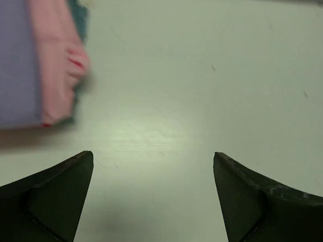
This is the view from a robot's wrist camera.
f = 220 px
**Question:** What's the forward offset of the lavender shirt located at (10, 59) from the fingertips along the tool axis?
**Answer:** Approximately 5.4 inches.

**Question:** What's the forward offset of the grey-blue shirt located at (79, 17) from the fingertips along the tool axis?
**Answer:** Approximately 11.9 inches.

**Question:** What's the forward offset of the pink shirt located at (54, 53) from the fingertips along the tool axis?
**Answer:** Approximately 6.1 inches.

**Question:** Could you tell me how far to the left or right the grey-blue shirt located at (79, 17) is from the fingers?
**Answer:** 5.4 inches to the left.

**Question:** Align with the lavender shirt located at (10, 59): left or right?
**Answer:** Left.

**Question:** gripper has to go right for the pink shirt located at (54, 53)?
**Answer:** No.

